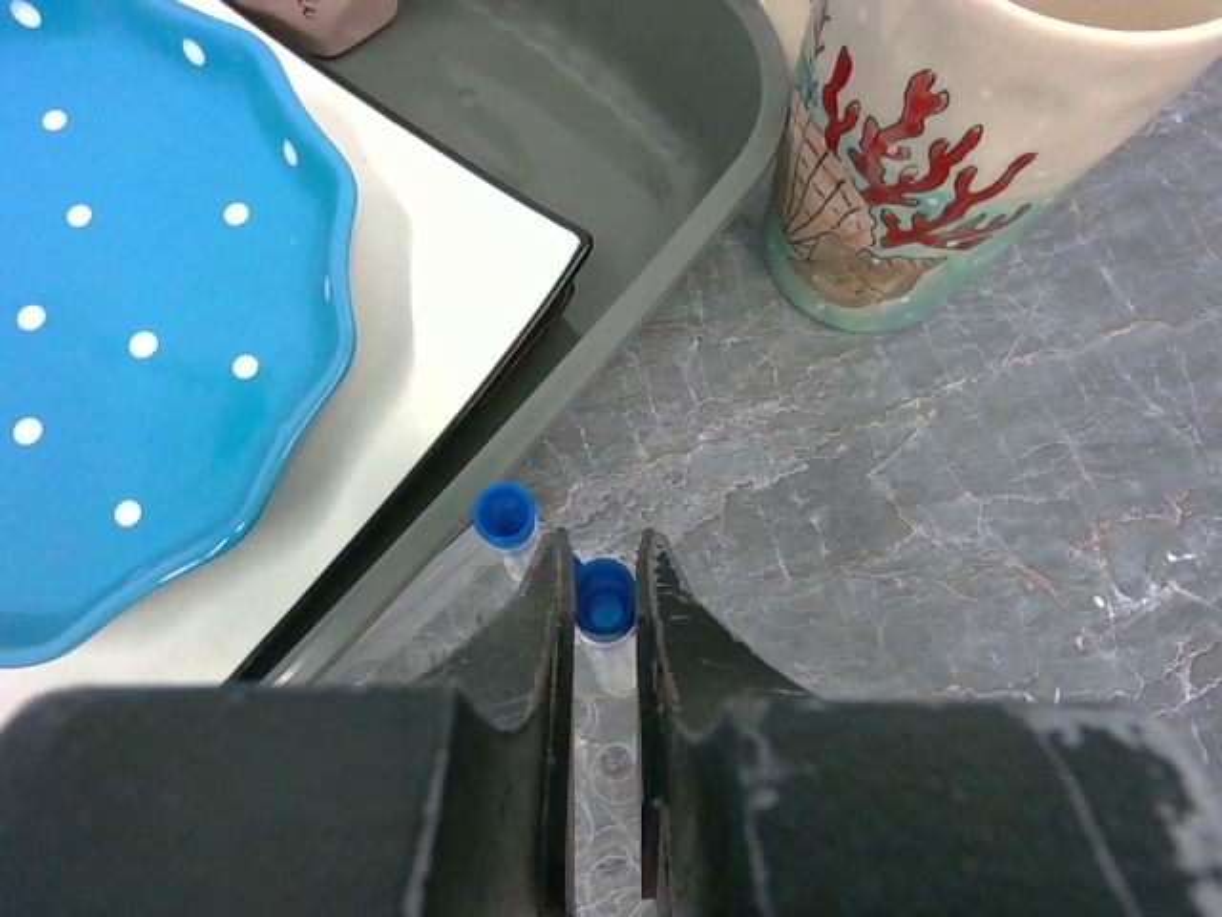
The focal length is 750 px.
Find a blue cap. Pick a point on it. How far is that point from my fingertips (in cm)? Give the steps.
Where the fingertips would meet: pixel (613, 555), depth ≈ 14.9 cm
Blue cap: pixel (506, 516), depth ≈ 15.9 cm
Ahead = object depth − fingertip depth = 15.9 − 14.9 = 1.0 cm
Right of the fingertips ≈ -2.3 cm
Down from the fingertips ≈ -0.7 cm
Distance = √(ahead² + right² + down²) = √(1.0² + (-2.3)² + (-0.7)²) = 2.6 cm
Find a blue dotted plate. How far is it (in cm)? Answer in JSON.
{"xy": [180, 201], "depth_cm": 21.4}
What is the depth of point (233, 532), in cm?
18.1
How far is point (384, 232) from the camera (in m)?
0.237
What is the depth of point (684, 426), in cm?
25.7
